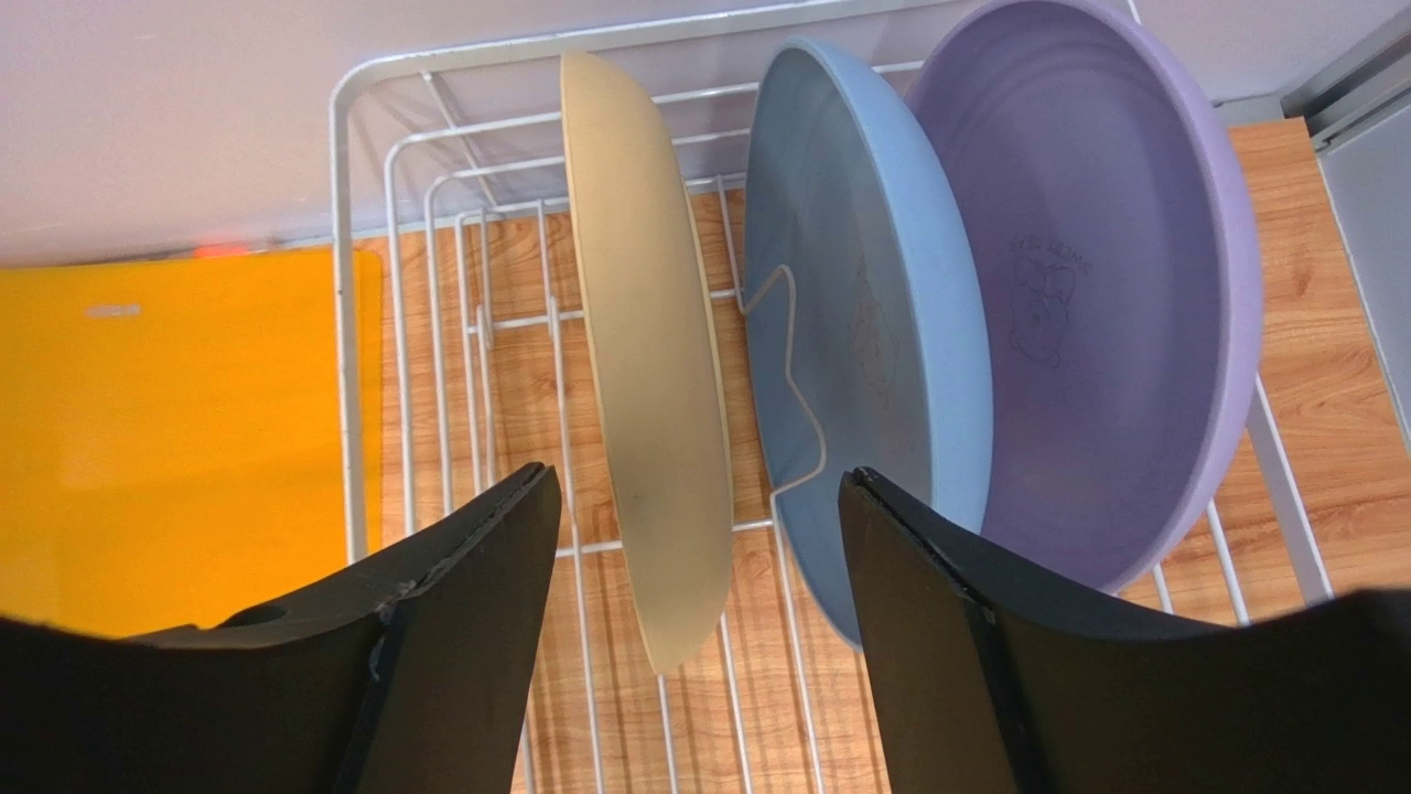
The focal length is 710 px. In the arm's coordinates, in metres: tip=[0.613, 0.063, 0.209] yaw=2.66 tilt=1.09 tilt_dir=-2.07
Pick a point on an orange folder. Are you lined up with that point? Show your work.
Orange folder: at (167, 430)
Spot straight below the gripper: (693, 481)
Gap right in the picture ≈ -0.251 m
Gap up in the picture ≈ 0.042 m
Picture right, in the arm's axes = (cos(yaw), sin(yaw)) = (cos(2.66), sin(2.66)) = (-0.886, 0.463)
Picture up, in the arm's axes = (-sin(yaw), cos(yaw)) = (-0.463, -0.886)
Move = gap right · picture right + gap up · picture up = -0.251 · (-0.886, 0.463) + 0.042 · (-0.463, -0.886) = (0.203, -0.153) m
Target = tip + move = (0.613, 0.063) + (0.203, -0.153) = (0.816, -0.090) m
Length of the move = √(0.203² + (-0.153)²) = 0.254 m
Lined up (within 0.02 m)? 0.254 ≥ 0.02, so no
